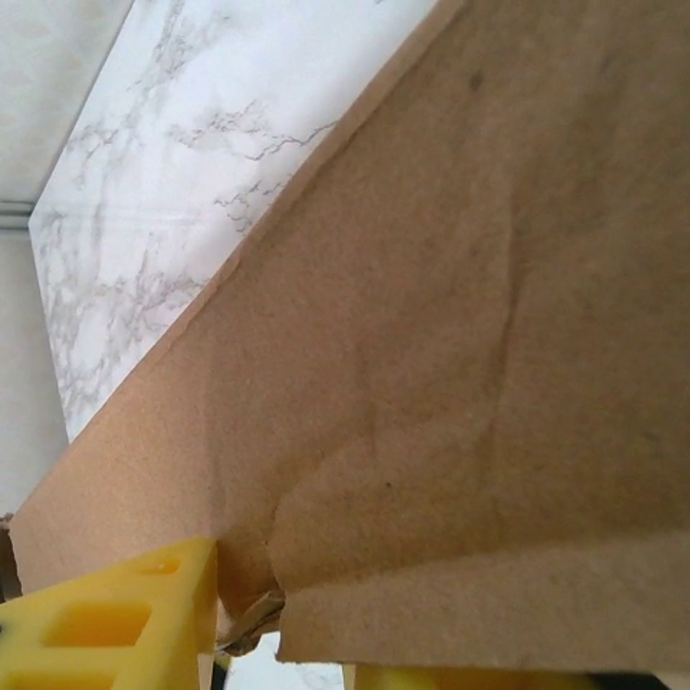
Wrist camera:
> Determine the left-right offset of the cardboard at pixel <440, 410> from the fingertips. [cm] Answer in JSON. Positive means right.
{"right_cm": 1.7}
